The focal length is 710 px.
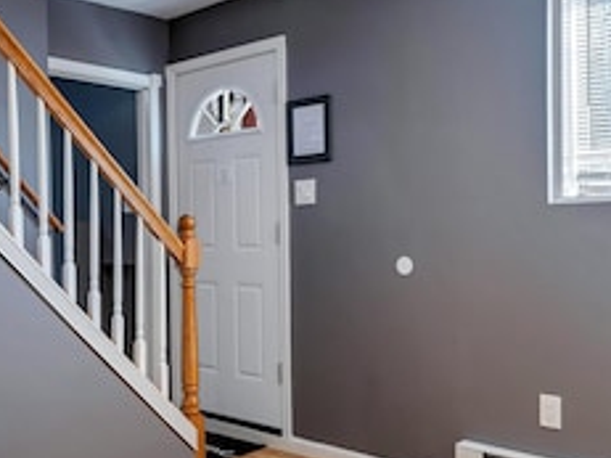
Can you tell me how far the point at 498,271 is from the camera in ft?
9.83

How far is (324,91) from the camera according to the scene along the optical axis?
3.52 metres

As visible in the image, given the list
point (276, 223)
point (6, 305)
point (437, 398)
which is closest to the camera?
point (6, 305)

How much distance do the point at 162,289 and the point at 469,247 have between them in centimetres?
129

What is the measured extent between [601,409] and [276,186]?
180 centimetres

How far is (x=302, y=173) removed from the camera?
362cm

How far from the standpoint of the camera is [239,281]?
390 centimetres

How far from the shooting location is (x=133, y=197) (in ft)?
8.46

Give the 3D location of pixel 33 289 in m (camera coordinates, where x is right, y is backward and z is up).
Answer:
(-0.89, -2.17, -0.20)

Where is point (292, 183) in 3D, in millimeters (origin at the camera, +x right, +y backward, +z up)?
(-95, -3662, 232)

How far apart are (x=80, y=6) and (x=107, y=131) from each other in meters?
1.31

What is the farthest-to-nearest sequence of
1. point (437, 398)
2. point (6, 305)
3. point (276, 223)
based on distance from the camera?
1. point (276, 223)
2. point (437, 398)
3. point (6, 305)

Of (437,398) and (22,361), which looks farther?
(437,398)

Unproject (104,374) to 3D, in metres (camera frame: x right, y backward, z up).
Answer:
(-0.71, -2.39, -0.51)

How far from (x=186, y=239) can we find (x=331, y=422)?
1.30m

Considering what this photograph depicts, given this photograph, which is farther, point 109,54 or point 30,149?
point 109,54

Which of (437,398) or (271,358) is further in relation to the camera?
(271,358)

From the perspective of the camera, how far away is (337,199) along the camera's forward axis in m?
3.49

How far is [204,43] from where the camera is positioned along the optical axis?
4.03 m

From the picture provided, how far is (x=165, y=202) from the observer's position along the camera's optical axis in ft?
13.8

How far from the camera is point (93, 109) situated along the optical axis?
5.01 m

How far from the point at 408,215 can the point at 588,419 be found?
3.53 feet

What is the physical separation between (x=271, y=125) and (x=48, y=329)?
6.09 ft
